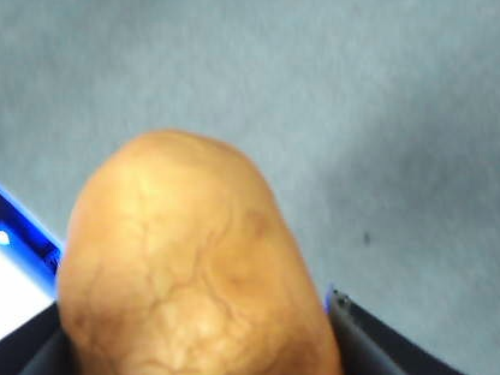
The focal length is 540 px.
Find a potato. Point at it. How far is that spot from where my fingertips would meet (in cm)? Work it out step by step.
Where the fingertips would meet: at (215, 302), depth ~ 13.4 cm
Potato: at (201, 350), depth ~ 8.9 cm
Forward = object depth - fingertip depth = 8.9 - 13.4 = -4.5 cm
Right of the fingertips ~ -0.2 cm
Down from the fingertips ~ -0.1 cm
Total distance = sqrt(forward**2 + right**2 + down**2) = sqrt((-4.5)**2 + (-0.2)**2 + (-0.1)**2) = 4.5 cm
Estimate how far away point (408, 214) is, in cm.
34.1
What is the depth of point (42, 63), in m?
0.34
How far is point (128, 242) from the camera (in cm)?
9.7
